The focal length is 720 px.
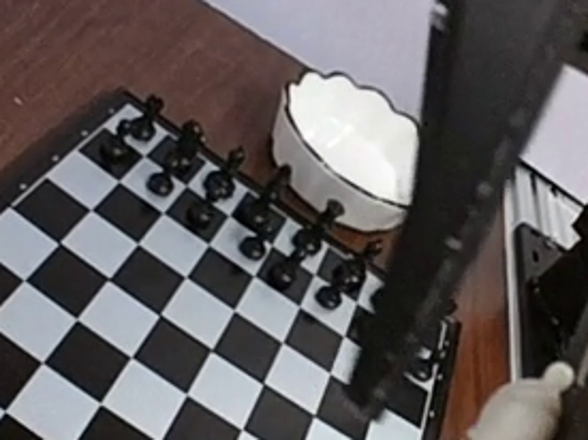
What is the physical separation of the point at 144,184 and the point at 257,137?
0.140 metres

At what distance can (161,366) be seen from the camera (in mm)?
340

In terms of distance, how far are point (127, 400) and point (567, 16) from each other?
0.288m

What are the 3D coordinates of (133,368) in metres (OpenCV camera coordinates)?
(-0.076, 0.070, 0.332)

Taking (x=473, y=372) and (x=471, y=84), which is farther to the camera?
(x=473, y=372)

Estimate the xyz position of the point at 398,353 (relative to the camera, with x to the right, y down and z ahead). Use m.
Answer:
(0.012, 0.016, 0.083)

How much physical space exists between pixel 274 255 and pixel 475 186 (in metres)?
0.357

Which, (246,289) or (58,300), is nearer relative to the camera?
(58,300)

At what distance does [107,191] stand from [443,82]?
0.341 metres

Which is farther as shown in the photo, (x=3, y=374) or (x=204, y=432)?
(x=204, y=432)

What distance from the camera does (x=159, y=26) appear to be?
561 millimetres

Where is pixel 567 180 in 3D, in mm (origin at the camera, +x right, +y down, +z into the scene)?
(300, -42, 750)

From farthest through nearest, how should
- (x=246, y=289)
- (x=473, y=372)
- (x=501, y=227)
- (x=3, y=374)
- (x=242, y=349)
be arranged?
(x=501, y=227), (x=473, y=372), (x=246, y=289), (x=242, y=349), (x=3, y=374)

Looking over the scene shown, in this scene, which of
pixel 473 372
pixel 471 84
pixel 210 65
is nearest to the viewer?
pixel 471 84

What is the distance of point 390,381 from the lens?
85mm

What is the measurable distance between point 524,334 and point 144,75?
34.5 centimetres

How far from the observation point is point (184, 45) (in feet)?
1.849

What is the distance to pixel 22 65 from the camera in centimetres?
45.0

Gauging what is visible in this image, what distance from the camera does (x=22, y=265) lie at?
336 millimetres

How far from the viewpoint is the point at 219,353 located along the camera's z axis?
1.193 ft

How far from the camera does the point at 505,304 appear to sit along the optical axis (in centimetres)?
55.4

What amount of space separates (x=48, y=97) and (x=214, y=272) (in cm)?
16.3

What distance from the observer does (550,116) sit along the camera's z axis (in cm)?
71.3
